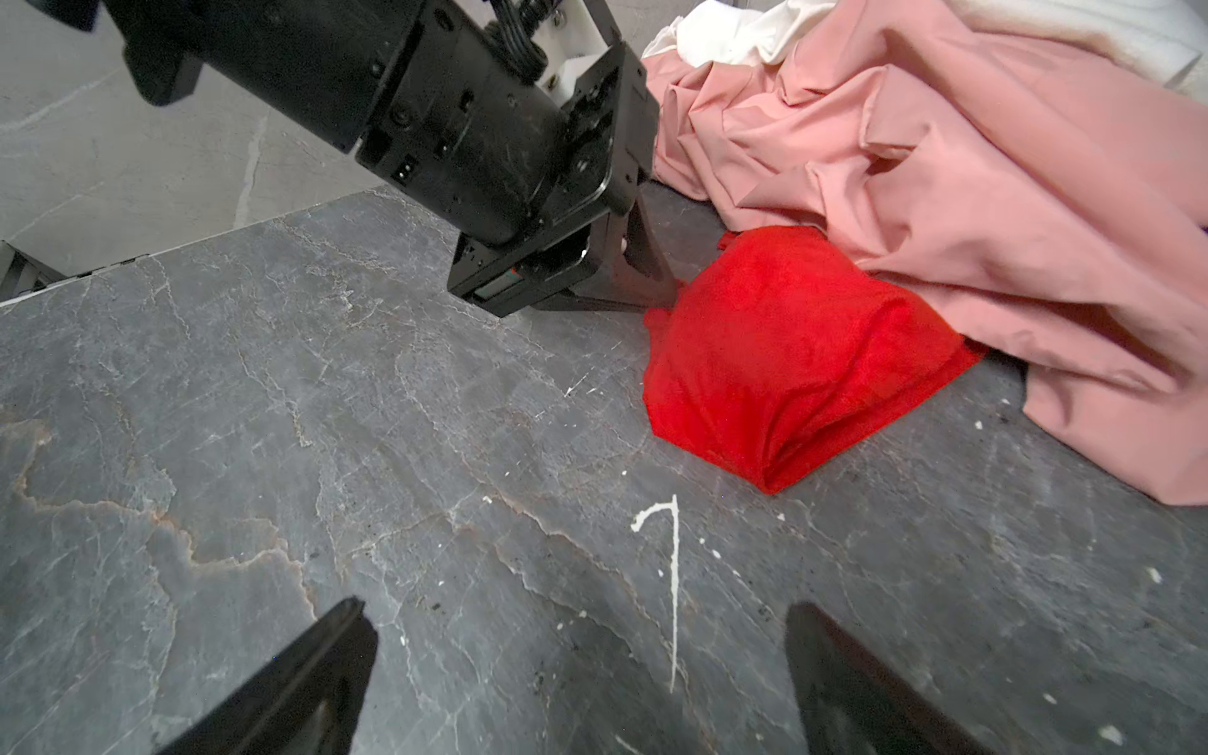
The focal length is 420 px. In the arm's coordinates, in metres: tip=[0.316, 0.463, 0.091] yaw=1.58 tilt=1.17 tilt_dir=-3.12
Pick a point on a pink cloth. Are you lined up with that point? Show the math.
Pink cloth: pixel (991, 166)
Going straight down, the gripper lands at: (577, 674)
Offset right in the picture ~ 0.160 m
Offset up in the picture ~ 0.137 m
Picture right, in the arm's axes = (cos(yaw), sin(yaw)) = (cos(1.58), sin(1.58)) = (-0.009, 1.000)
Picture up, in the arm's axes = (-sin(yaw), cos(yaw)) = (-1.000, -0.009)
Move = offset right * picture right + offset up * picture up = 0.160 * (-0.009, 1.000) + 0.137 * (-1.000, -0.009) = (-0.138, 0.159) m
Target = tip + move = (0.316, 0.463) + (-0.138, 0.159) = (0.178, 0.622) m
Length of the move = sqrt((-0.138)**2 + 0.159**2) = 0.211 m
Lined up (within 0.02 m)? 0.211 >= 0.02, so no
